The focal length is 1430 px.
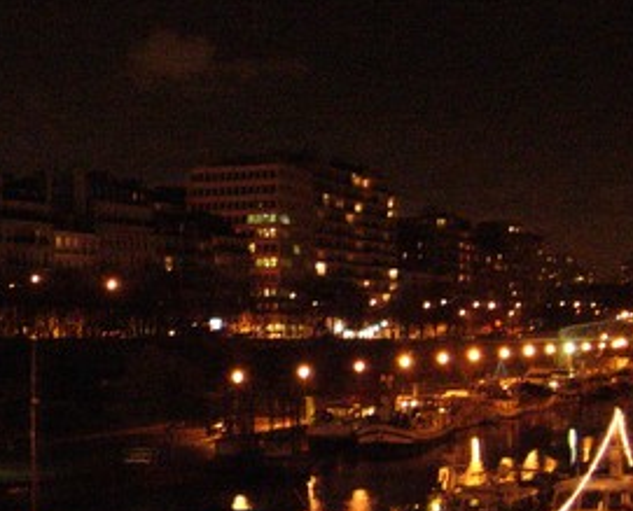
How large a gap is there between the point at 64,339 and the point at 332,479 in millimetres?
30976

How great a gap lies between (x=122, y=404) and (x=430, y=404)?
1552 centimetres

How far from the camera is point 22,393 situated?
68.3m

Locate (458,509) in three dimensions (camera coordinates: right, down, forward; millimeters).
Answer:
(3325, 5989, 34157)

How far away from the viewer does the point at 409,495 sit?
4642 centimetres

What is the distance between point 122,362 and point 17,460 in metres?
24.3

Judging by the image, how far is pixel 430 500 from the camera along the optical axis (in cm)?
4035

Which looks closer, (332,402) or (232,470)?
(232,470)

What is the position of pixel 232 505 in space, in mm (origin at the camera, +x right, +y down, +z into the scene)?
(-2570, 7642, 43745)

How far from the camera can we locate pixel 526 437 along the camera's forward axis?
66.8 metres

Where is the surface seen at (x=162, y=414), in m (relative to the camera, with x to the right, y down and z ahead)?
(-7.66, 7.91, 70.97)

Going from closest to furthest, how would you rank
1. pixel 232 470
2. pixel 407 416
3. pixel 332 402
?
pixel 232 470 → pixel 407 416 → pixel 332 402

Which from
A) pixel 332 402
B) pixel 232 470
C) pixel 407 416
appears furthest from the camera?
pixel 332 402

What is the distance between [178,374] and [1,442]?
67.2 ft

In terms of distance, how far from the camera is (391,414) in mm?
62522

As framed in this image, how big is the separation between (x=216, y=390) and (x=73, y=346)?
803cm

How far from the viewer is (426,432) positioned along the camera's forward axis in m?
60.1

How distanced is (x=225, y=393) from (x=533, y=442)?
55.5 ft

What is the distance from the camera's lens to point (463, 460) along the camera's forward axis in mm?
56032

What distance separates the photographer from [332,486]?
48.6 meters

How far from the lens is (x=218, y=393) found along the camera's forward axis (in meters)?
73.9

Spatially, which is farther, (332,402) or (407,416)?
(332,402)
